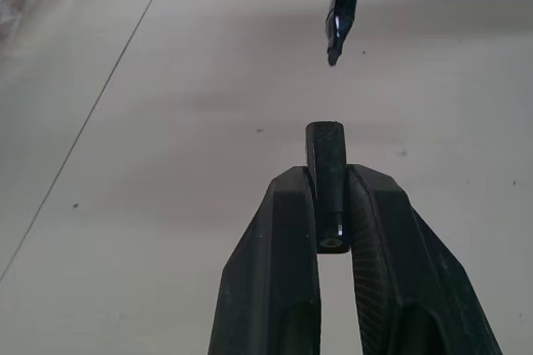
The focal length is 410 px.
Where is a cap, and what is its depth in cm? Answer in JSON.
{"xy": [327, 167], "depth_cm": 9.5}
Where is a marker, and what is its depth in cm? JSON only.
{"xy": [342, 11], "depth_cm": 13.4}
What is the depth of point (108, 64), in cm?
29.7
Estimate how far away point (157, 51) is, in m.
0.299
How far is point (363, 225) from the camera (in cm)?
7.8
